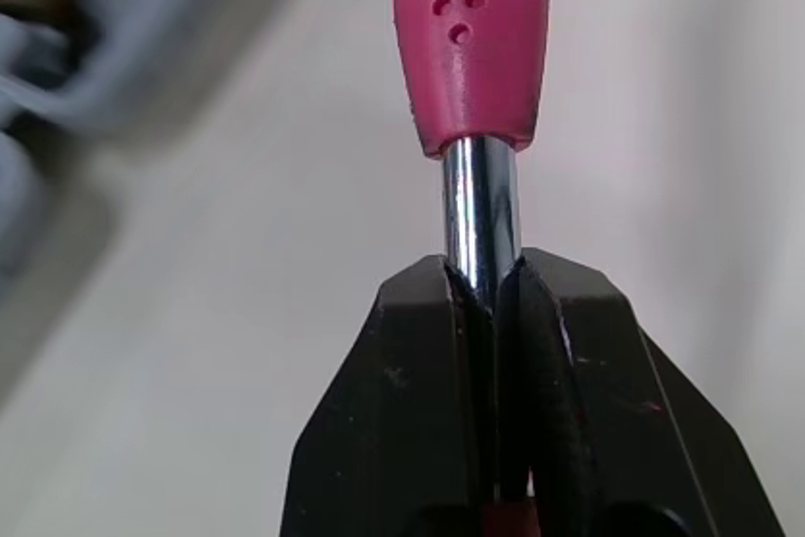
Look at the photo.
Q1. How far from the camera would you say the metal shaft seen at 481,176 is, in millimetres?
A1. 99 mm

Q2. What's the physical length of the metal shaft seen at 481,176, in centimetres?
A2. 2.3 cm

